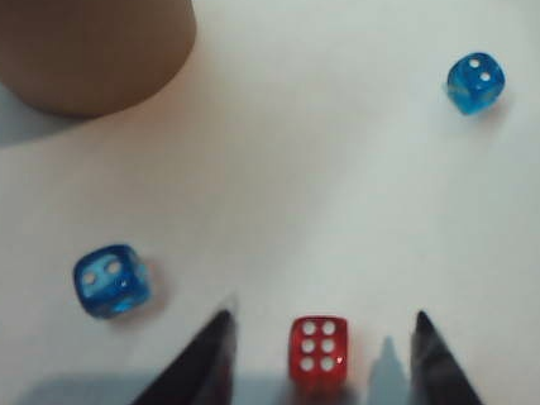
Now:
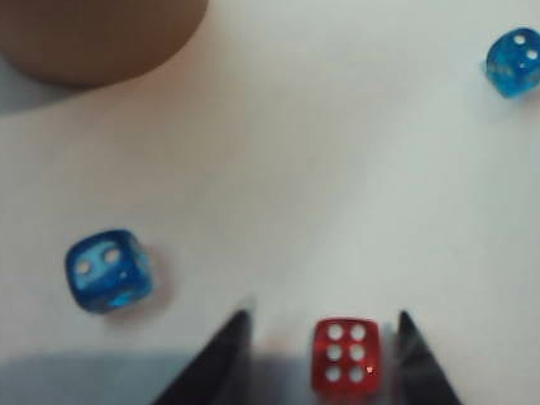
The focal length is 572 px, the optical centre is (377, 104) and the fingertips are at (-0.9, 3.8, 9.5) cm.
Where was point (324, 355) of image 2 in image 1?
[299, 348]
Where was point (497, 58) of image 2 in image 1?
[455, 80]
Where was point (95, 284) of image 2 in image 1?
[100, 292]
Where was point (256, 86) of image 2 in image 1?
[240, 112]
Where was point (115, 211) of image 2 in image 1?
[115, 228]
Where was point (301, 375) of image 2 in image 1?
[281, 368]
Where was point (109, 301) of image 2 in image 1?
[112, 308]
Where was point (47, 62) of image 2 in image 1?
[49, 96]
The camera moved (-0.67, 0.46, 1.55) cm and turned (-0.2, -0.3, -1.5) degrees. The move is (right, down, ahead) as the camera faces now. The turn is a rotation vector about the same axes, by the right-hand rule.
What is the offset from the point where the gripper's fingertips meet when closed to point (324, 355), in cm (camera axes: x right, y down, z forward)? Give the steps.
In image 1: (299, 348)
Lens distortion: small
Corrected for the turn = (299, 348) rotated by (0.2, 0.3, 1.5) degrees = (296, 343)
Shift in x = 296 − 324 = -28 px
Pixels from centre = 296 − 377 = -81 px
Depth = (focal length × move right − pixels from centre × move ahead) / shift = (572 × (-0.67) − (-81) × 1.55) / (-28) = (-383.24 − (-125.55)) / (-28) = -257.69 / (-28) = 9.2 cm
Right of the camera = (x − centre x) × depth / focal length = (324 − 377) × 9.2 / 572 = -0.9 cm
Down from the camera = (y − centre y) × depth / focal length = (355 − 104) × 9.2 / 572 = 4.0 cm
Offset = (right, down, depth) − fingertips = (-0.9, 4.0, 9.2) − (-0.9, 3.8, 9.5) = (0.0, 0.2, -0.3) cm
Would closing now pinch that exact spot? yes
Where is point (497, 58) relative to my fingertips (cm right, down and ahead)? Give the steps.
In image 1: (455, 80)
Lens distortion: small
Corrected for the turn = (455, 80) rotated by (0.2, 0.3, 1.5) degrees = (459, 80)
Shift in x = 459 − 497 = -38 px
Pixels from centre = 459 − 377 = 82 px
Depth = (focal length × move right − pixels from centre × move ahead) / shift = (572 × (-0.67) − 82 × 1.55) / (-38) = (-383.24 − 127.1) / (-38) = -510.34 / (-38) = 13.4 cm
Right of the camera = (x − centre x) × depth / focal length = (497 − 377) × 13.4 / 572 = 2.8 cm
Down from the camera = (y − centre y) × depth / focal length = (58 − 104) × 13.4 / 572 = -1.1 cm
Offset = (right, down, depth) − fingertips = (2.8, -1.1, 13.4) − (-0.9, 3.8, 9.5) = (3.7, -4.9, 3.9) cm
Would closing now pinch that exact spot? no
